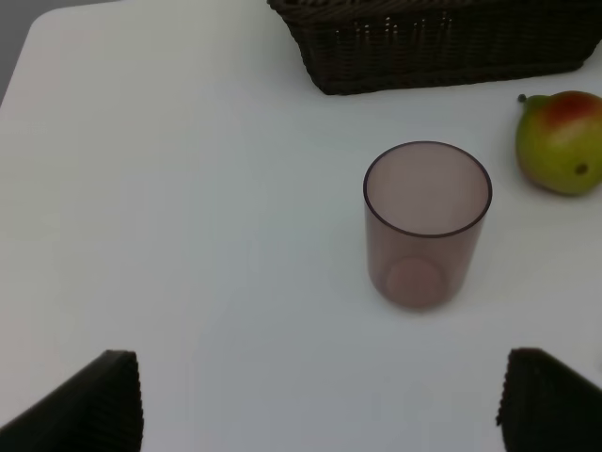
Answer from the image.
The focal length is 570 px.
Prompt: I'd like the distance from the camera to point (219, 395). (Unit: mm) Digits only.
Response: 336

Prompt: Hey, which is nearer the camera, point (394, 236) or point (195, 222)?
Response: point (394, 236)

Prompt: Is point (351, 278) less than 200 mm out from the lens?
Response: no

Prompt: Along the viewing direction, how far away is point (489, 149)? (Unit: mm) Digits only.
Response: 423

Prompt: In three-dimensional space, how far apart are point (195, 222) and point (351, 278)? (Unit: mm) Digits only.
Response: 123

